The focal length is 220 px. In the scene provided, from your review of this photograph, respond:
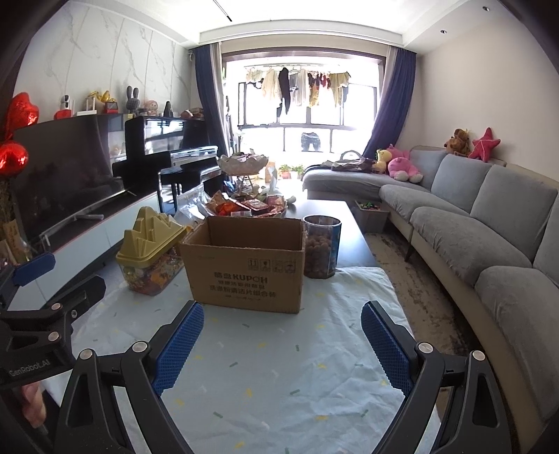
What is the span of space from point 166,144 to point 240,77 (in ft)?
6.880

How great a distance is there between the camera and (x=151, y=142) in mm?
1559

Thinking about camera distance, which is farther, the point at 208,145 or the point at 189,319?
the point at 208,145

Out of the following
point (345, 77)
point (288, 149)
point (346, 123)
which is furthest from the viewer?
point (288, 149)

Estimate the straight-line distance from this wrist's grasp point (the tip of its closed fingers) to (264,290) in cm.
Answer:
27.3

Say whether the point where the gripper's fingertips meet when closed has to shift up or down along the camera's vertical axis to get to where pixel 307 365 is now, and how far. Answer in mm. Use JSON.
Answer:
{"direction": "down", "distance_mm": 166}

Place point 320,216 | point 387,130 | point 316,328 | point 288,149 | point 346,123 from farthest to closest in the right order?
point 288,149 → point 346,123 → point 387,130 → point 320,216 → point 316,328

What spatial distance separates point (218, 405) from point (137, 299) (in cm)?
33.6

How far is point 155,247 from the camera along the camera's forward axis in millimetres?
447

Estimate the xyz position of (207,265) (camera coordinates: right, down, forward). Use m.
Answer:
(-0.138, 0.047, 0.381)

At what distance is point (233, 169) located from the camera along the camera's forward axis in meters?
0.687

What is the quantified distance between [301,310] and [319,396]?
195 mm

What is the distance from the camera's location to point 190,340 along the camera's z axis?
9.1 centimetres

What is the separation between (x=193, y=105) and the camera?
8.122 ft

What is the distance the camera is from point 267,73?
2677 mm

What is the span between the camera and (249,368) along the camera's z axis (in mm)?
300

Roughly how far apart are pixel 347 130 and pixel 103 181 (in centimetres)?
390.1

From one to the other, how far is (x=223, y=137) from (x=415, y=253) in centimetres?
253.1

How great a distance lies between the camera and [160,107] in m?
1.852

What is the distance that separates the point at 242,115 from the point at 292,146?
4.052ft

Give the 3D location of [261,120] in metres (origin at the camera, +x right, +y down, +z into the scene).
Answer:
(-0.429, -2.421, 3.841)

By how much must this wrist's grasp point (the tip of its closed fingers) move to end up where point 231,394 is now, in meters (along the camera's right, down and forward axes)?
(-0.076, 0.191, 0.125)

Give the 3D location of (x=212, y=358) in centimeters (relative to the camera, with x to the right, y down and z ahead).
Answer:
(-11.9, 19.9, 31.2)

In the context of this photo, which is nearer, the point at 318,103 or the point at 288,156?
the point at 318,103

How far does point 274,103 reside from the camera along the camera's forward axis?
2.960 meters

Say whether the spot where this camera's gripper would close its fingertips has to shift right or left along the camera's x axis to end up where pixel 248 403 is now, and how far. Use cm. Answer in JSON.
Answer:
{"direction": "left", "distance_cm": 5.0}

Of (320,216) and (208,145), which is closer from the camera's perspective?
(320,216)
